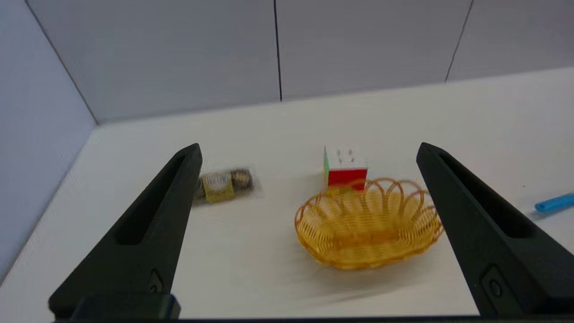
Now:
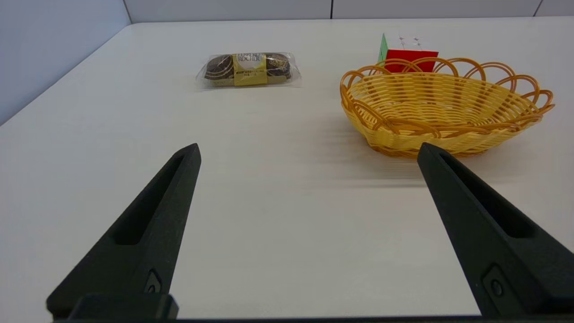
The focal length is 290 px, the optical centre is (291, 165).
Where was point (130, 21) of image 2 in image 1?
[95, 122]
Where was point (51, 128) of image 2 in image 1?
[51, 277]
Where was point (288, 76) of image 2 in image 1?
[251, 188]
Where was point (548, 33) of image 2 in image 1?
[455, 103]
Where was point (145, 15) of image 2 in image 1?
[110, 117]
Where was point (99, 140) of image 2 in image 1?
hidden
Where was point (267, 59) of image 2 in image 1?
[232, 178]
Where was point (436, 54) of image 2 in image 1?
[365, 172]
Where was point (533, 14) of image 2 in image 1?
[444, 82]
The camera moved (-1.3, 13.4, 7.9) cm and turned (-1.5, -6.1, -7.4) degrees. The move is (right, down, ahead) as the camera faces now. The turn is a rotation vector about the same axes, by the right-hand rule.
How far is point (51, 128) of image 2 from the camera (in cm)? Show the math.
Same point in image 1: (51, 277)
Lens distortion: small
Corrected for the turn = (51, 277) rotated by (1.5, 6.1, 7.4) degrees = (90, 233)
Disparity in y = 233 - 128 = 105 px
Pixels from centre = 233 - 165 = 68 px
Depth = (focal length × move down - pixels from centre × move ahead) / disparity = (290 × 13.4 - 68 × 7.9) / 105 = (3886 - 537.2) / 105 = 3348.8 / 105 = 31.9 cm
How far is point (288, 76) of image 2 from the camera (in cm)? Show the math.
Same point in image 1: (251, 188)
Lens distortion: small
Corrected for the turn = (251, 188) rotated by (1.5, 6.1, 7.4) degrees = (280, 177)
Disparity in y = 177 - 76 = 101 px
Pixels from centre = 177 - 165 = 12 px
Depth = (focal length × move down - pixels from centre × move ahead) / disparity = (290 × 13.4 - 12 × 7.9) / 101 = (3886 - 94.8) / 101 = 3791.2 / 101 = 37.5 cm
